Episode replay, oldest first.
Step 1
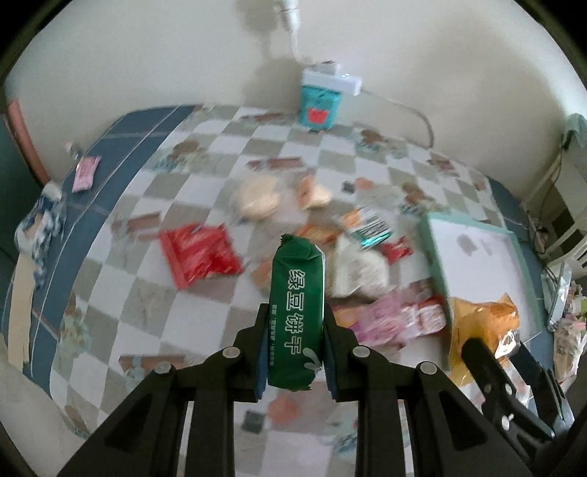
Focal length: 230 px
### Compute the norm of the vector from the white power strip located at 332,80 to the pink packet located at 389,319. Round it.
Taking depth into account, the white power strip located at 332,80 and the pink packet located at 389,319 are 42 cm apart.

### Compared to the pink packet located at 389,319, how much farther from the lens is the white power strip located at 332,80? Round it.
Taking the pink packet located at 389,319 as the reference, the white power strip located at 332,80 is farther away by 14 cm.

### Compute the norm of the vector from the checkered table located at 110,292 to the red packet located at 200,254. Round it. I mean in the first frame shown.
The actual distance between the checkered table located at 110,292 and the red packet located at 200,254 is close to 15 cm.

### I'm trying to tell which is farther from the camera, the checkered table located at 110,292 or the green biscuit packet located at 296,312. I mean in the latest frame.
When the checkered table located at 110,292 and the green biscuit packet located at 296,312 are compared by camera distance, the farther is the checkered table.

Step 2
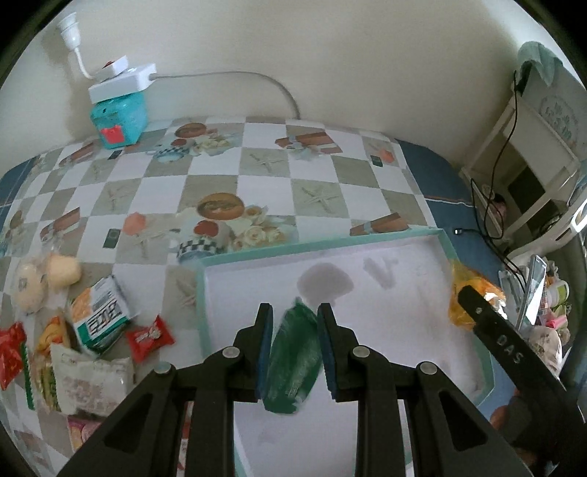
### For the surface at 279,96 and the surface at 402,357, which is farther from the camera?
Seen from the camera, of the surface at 279,96 and the surface at 402,357 the further one is the surface at 279,96.

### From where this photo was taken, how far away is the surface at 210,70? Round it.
Looking through the camera, the surface at 210,70 is about 25 cm away.

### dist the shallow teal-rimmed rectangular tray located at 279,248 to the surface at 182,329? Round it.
Between the shallow teal-rimmed rectangular tray located at 279,248 and the surface at 182,329, the distance is 11 cm.

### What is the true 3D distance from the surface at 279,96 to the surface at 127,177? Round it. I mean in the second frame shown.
The surface at 127,177 lies at a distance from the surface at 279,96 of about 27 cm.

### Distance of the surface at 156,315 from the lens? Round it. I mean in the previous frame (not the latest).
The surface at 156,315 lies at roughly 22 cm from the camera.

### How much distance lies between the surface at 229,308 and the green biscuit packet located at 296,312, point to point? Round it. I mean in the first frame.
A straight line from the surface at 229,308 to the green biscuit packet located at 296,312 would be 16 cm long.

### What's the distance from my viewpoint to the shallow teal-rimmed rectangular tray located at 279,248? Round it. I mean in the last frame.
The shallow teal-rimmed rectangular tray located at 279,248 is at a depth of 20 cm.

